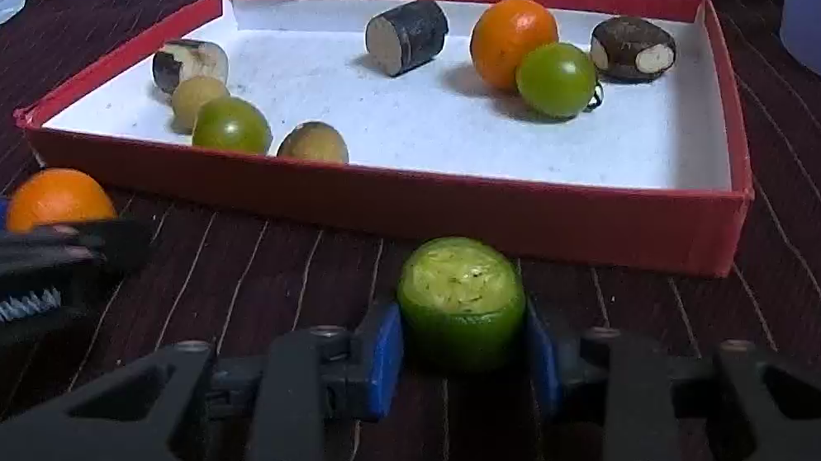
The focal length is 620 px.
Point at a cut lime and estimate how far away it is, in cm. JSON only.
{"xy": [462, 316], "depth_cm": 13.1}
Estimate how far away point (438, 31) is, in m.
0.321
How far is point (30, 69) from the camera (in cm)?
41.7
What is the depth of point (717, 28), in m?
0.276
